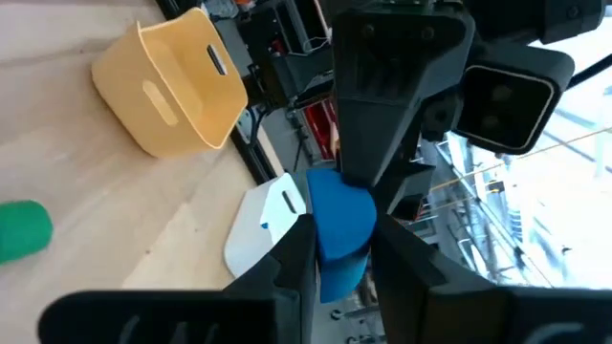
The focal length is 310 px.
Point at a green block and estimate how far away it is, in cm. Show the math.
Pixel: (26, 225)
Edge pixels: (26, 201), (26, 255)
Span in the image = 255 − 201 = 54 px
True span ≈ 3.5 cm
Depth = focal length × true span ÷ span in the image = 310 × 3.5 ÷ 54 = 20.1 cm
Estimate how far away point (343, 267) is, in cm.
9.4
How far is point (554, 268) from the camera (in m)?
3.570
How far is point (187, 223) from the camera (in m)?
0.377
